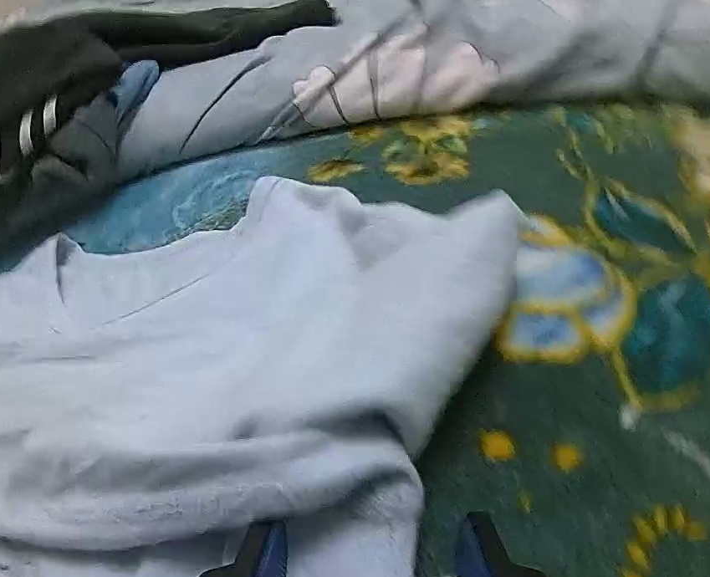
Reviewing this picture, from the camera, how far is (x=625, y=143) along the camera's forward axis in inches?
9.61

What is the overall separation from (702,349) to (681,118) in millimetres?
194

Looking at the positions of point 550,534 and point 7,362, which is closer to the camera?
point 550,534

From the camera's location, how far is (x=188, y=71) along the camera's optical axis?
365mm

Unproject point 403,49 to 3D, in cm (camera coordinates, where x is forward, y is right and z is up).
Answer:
(30.4, 2.9, 15.5)

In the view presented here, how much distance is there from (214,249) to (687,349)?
8.19 inches

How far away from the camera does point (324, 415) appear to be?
0.124m

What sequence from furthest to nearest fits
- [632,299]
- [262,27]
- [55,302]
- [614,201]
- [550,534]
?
[262,27], [55,302], [614,201], [632,299], [550,534]

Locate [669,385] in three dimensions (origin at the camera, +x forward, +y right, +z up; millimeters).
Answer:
(134, 96, -25)

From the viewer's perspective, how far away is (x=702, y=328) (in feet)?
0.479

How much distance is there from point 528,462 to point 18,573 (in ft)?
0.580

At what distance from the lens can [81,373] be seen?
0.625 feet

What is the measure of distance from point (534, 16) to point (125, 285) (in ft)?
0.964

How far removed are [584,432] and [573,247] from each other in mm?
85

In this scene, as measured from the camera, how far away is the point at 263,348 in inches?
6.69

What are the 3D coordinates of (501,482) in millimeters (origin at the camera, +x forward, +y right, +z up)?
(127, 40, -51)

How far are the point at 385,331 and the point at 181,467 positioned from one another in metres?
0.068

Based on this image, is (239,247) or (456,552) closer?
(456,552)

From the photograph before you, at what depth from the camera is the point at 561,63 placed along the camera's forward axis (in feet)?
0.904

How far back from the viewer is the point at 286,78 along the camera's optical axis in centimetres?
32.7

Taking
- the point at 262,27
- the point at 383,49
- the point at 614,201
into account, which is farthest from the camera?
the point at 262,27

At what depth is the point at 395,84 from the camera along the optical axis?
0.303 m

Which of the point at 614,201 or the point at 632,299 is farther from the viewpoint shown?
the point at 614,201
